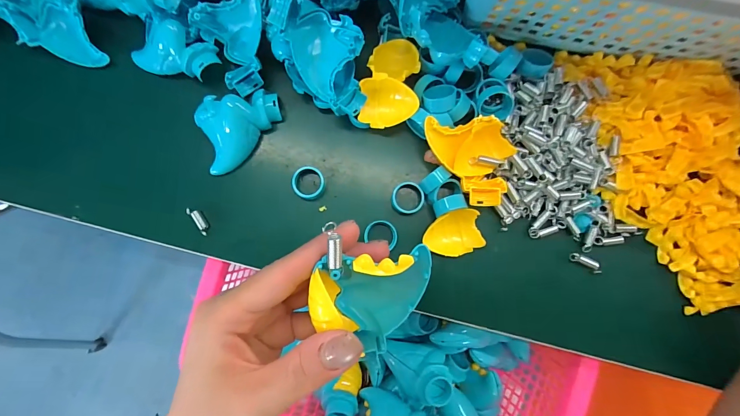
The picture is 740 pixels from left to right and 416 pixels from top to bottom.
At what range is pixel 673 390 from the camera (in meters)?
0.408

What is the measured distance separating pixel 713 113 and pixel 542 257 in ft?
0.538

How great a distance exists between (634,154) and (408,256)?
0.722ft

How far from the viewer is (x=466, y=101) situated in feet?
0.843

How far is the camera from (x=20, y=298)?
1.077 m

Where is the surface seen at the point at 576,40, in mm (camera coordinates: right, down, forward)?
(160, -130, 261)

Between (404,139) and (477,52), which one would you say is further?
(404,139)

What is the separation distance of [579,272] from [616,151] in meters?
0.099

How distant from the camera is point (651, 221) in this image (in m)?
0.268

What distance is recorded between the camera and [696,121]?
0.822 ft

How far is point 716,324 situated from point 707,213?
3.52 inches

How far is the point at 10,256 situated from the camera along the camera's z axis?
3.271ft

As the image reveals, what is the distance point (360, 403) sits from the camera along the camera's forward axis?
32.0 cm

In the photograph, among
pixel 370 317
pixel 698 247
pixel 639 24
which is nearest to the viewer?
pixel 370 317

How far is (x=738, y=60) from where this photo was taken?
9.69 inches

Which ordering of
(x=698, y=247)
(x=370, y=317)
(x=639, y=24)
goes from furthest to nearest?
(x=698, y=247) > (x=639, y=24) > (x=370, y=317)

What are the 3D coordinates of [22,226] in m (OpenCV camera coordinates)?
(-1.021, 0.055, 0.991)

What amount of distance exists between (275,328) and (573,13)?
11.09 inches

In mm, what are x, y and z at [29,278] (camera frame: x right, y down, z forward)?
(-1087, 226, 1078)

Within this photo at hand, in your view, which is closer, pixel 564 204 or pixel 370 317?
pixel 370 317

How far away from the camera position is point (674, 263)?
0.261m

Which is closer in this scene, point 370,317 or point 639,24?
point 370,317

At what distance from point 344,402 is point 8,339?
1431 millimetres
